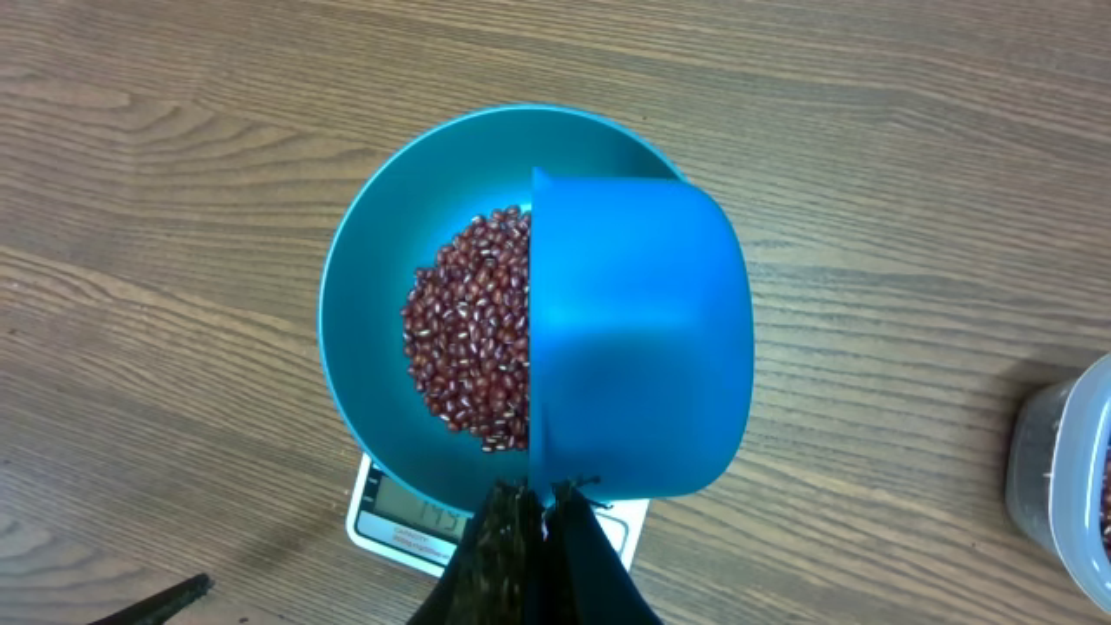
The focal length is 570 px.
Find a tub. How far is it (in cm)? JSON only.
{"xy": [1061, 469], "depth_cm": 22.4}
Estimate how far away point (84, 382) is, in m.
0.358
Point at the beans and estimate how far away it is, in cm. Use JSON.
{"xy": [469, 339], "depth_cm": 26.7}
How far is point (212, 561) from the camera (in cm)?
33.1
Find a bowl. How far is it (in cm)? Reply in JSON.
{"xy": [363, 348], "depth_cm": 25.4}
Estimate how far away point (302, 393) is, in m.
0.337
